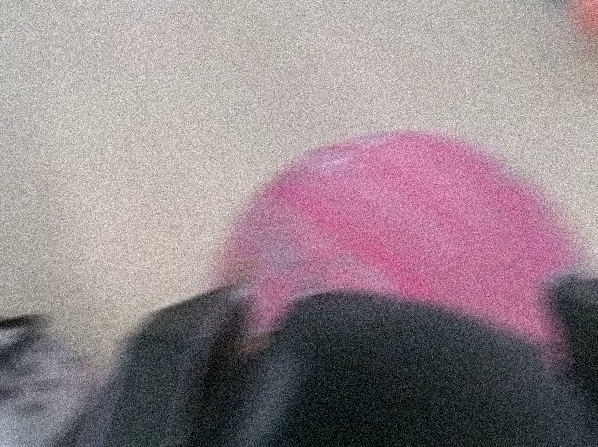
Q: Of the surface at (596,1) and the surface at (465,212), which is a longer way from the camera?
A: The surface at (596,1)
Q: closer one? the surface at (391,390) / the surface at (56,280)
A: The surface at (391,390)
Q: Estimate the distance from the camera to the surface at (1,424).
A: 0.328 m
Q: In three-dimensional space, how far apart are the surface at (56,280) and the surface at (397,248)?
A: 0.279 m
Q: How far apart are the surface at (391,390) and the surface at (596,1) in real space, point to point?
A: 0.751 m
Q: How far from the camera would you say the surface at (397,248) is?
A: 0.309 m
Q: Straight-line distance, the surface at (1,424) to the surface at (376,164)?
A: 0.183 m
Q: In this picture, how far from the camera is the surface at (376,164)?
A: 0.339 m
